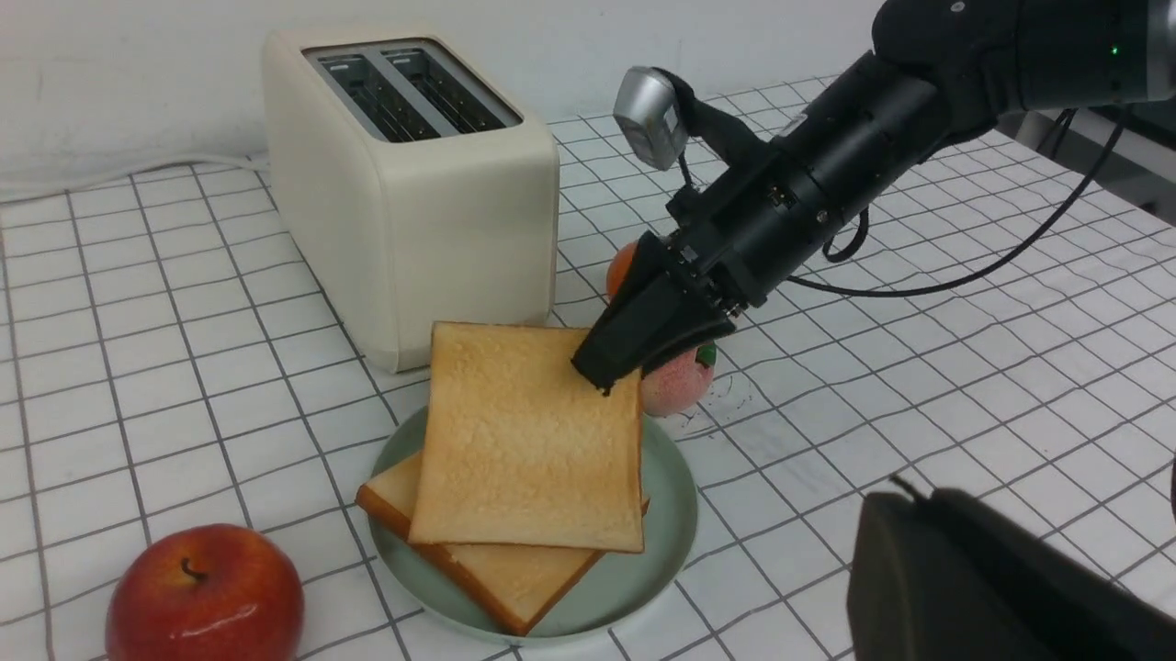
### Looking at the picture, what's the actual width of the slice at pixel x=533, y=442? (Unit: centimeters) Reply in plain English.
To grasp the slice at pixel x=533, y=442, the gripper must open about 10.9 cm.

